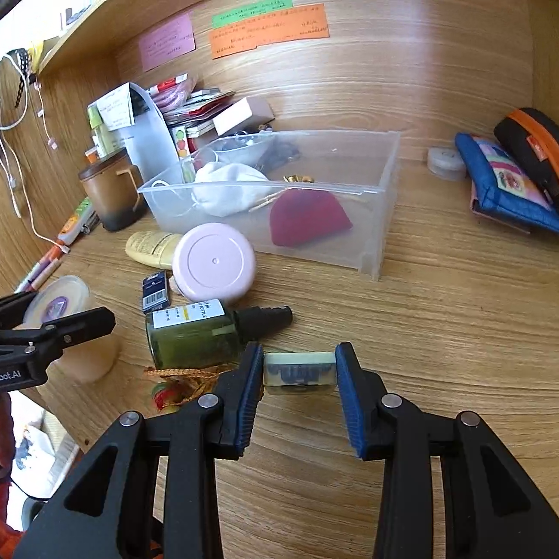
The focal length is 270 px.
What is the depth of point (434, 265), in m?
0.205
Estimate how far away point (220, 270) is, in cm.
17.7
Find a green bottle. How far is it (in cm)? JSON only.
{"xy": [204, 334], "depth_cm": 13.9}
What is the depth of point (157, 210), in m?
0.256
